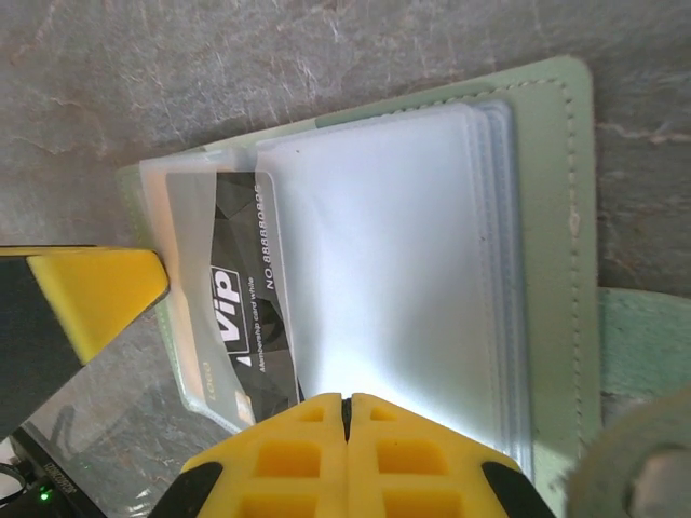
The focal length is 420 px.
### Which is closer: point [165, 414], point [445, 210]? Reply in plain English.
It looks like point [445, 210] is nearer.

### What is the depth value of point [161, 167] (cm)? Reply in plain English.
14.2 cm or so.

### Is the camera more than 8 cm away from point [312, 229]? Return a boolean.
True

### What's the distance from my viewpoint to point [618, 401] (cm)? Reply in plain English.
Somewhere near 8.4 cm.

### Would you say point [39, 294] lies more than 20 cm from where the camera is? Return a boolean.
False

### how far apart point [39, 294] and point [412, 166]
(Unit: cm) Reply in plain English.
roughly 11.2 cm

### the depth at point [412, 166] (cm)? Reply in plain English.
8.7 cm from the camera.

